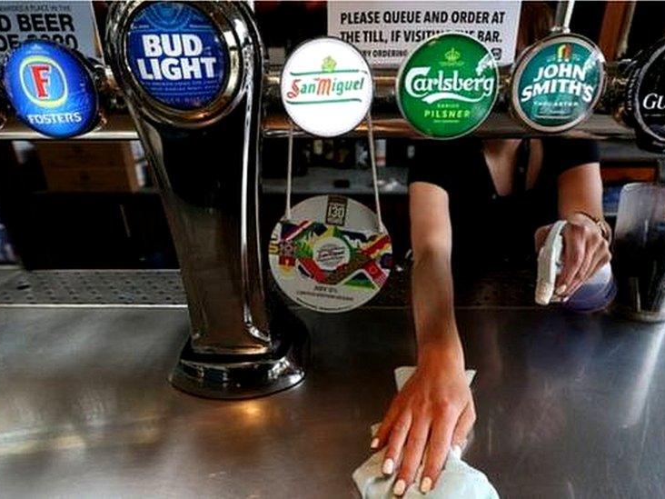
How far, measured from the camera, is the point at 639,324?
74 centimetres

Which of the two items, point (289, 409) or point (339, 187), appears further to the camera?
point (339, 187)

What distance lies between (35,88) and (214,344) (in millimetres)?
380

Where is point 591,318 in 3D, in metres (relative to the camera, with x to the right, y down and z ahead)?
(0.42, 0.11, 0.76)

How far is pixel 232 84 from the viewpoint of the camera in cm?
46

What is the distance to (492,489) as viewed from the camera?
476mm

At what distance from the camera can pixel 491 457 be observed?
52 centimetres

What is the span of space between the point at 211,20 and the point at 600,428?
2.08 feet

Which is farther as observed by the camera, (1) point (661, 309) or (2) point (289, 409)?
(1) point (661, 309)

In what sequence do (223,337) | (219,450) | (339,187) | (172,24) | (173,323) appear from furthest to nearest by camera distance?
1. (339,187)
2. (173,323)
3. (223,337)
4. (219,450)
5. (172,24)

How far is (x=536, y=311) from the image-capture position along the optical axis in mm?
781

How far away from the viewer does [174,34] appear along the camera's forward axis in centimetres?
43

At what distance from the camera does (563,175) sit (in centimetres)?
97

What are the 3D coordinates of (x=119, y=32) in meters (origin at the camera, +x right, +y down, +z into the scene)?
(-0.21, -0.21, 0.44)

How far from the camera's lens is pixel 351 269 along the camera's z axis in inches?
24.9

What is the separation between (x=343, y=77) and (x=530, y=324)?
0.52 m

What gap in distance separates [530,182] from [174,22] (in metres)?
0.86

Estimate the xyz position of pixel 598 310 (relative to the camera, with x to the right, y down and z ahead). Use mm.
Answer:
(441, 101, 769)

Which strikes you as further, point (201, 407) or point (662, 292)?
point (662, 292)

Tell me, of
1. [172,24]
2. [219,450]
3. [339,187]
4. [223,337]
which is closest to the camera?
[172,24]

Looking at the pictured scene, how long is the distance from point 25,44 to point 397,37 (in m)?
0.40

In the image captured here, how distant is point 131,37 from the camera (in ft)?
1.43

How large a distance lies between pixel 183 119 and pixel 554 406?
57 cm
